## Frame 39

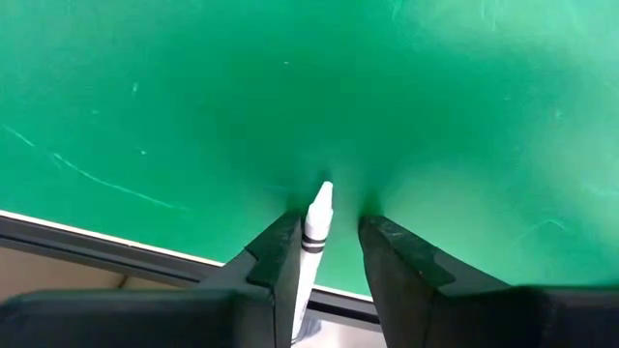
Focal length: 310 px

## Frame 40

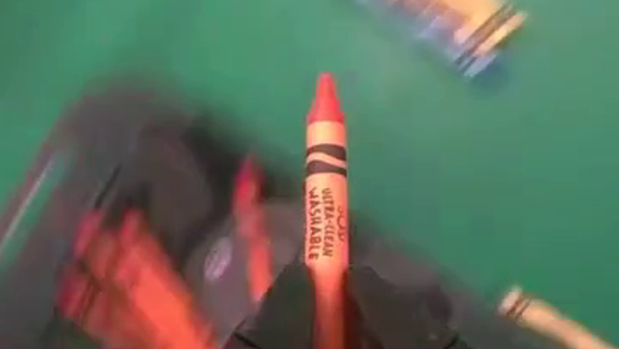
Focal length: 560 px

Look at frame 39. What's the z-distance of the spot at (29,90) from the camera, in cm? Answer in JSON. {"value_cm": 9.6}
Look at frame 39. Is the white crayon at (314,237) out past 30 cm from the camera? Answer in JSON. {"value": false}
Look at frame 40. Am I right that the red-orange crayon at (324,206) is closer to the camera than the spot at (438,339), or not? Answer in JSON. {"value": false}
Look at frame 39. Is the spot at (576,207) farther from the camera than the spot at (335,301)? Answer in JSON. {"value": false}
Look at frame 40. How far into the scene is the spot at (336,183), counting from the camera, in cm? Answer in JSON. {"value_cm": 10.8}
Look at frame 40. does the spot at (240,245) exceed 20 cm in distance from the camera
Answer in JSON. {"value": true}
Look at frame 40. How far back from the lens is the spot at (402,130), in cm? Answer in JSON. {"value_cm": 26.3}
